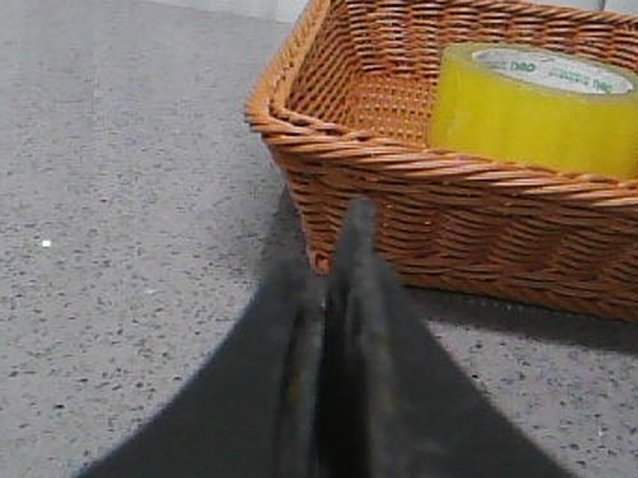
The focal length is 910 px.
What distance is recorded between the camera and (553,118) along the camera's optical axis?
0.415 metres

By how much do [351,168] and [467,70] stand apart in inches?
5.81

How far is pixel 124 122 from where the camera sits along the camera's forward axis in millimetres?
496

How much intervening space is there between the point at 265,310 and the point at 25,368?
209mm

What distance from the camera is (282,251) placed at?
379 millimetres

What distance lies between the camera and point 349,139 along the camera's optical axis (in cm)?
30.8

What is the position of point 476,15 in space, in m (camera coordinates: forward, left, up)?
(0.603, -0.107, 0.150)

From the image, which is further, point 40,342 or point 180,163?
point 180,163

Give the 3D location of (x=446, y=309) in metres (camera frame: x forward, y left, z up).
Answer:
(0.353, -0.049, -0.026)

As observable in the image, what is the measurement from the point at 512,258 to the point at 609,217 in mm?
43

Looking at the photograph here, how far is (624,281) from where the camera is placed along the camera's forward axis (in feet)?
1.121

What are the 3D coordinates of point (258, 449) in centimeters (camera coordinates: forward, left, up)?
(7.2, 0.5, -1.6)

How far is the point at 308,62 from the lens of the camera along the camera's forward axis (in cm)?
44.2

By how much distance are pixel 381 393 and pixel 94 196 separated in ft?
1.122

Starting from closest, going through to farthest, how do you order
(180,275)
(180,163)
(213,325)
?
(213,325) < (180,275) < (180,163)

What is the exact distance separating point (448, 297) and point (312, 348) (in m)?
0.264

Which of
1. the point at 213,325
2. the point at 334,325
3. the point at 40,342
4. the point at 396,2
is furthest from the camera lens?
the point at 396,2

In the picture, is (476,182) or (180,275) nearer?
(476,182)

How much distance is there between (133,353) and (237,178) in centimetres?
15.8

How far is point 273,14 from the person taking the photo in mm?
779

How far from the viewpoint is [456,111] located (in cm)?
44.5

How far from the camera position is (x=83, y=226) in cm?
37.8

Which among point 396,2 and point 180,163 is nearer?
point 180,163
